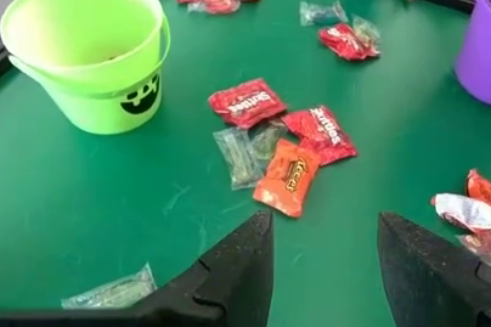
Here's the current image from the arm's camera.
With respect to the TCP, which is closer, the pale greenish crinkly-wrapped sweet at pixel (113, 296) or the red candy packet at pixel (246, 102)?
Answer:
the pale greenish crinkly-wrapped sweet
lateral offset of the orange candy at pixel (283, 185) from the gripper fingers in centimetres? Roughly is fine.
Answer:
left 2 centimeters
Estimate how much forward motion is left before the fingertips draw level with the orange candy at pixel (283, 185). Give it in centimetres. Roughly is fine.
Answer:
28 centimeters
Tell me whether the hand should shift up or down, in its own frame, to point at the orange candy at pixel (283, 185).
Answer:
down
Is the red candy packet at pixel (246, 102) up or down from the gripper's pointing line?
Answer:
down
